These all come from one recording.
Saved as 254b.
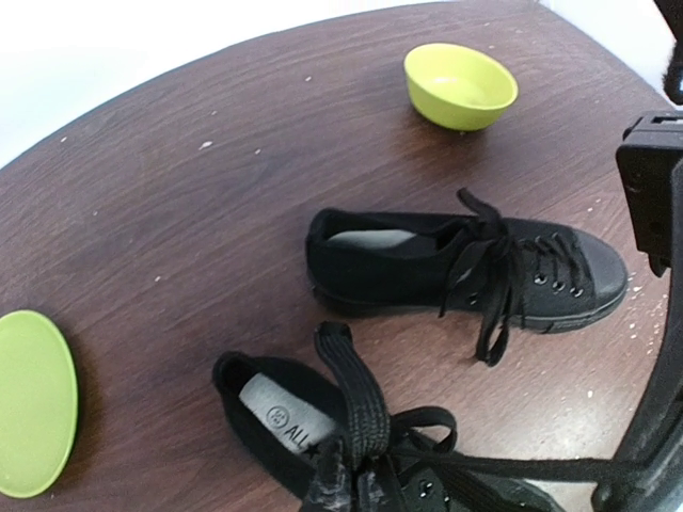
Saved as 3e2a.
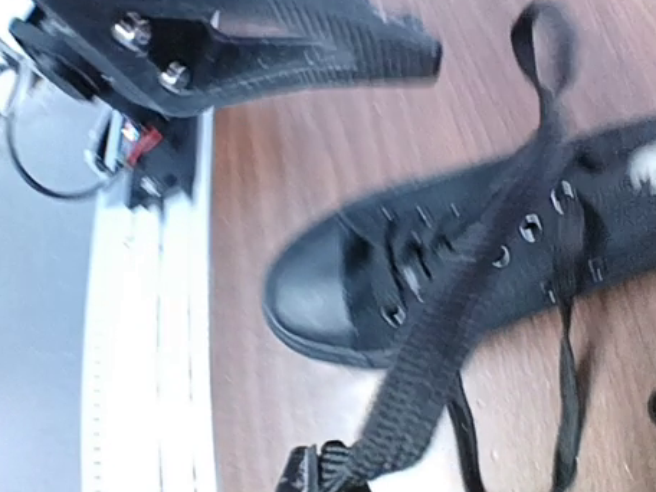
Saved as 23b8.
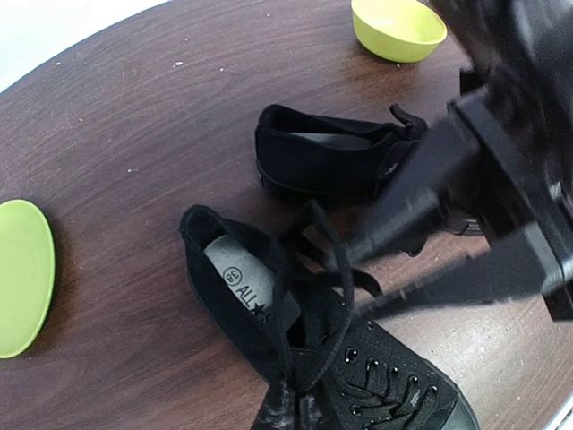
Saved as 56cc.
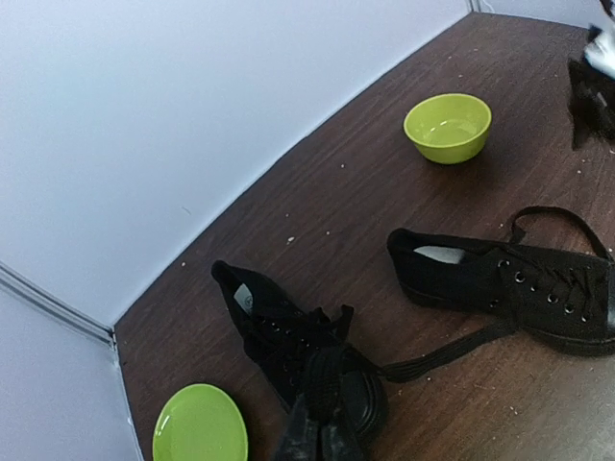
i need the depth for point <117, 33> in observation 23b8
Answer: It's about 31.8cm away.
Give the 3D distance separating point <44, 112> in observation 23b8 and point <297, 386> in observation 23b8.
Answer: It comes to 41.0cm.
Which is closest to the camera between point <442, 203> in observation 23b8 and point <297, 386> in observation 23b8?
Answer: Point <297, 386> in observation 23b8 is closer.
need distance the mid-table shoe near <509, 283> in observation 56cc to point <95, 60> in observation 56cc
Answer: ~57.0cm
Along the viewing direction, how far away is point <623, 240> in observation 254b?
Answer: Somewhere near 28.8cm.
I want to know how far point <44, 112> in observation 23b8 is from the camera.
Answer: 26.9cm, roughly.
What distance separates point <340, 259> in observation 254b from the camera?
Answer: It's roughly 19.7cm from the lens.
